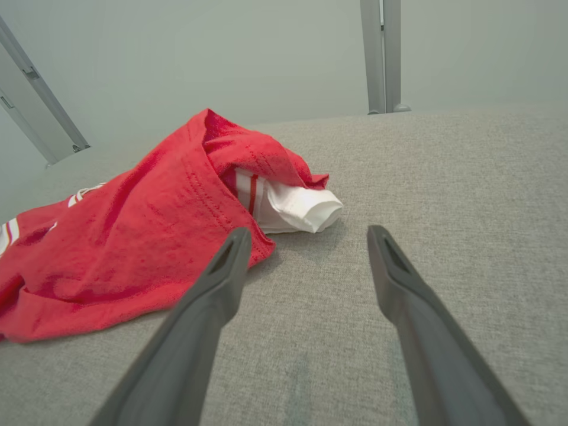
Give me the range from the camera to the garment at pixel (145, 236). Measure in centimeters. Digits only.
19.4
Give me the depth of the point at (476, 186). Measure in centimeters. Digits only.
20.7
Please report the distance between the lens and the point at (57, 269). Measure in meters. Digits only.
0.213
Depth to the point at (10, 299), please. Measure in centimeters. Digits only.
23.0
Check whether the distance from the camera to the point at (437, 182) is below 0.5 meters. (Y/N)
Y
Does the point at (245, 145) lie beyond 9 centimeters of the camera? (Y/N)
Y
